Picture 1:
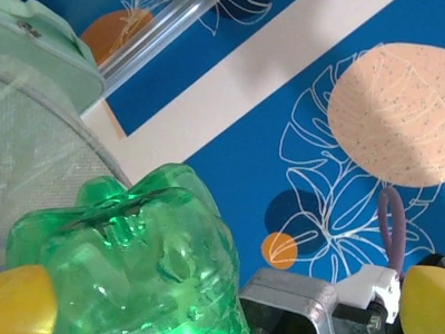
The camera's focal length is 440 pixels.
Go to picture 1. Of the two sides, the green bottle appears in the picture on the left.
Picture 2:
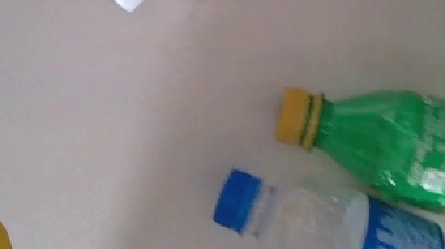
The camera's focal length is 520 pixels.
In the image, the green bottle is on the right.
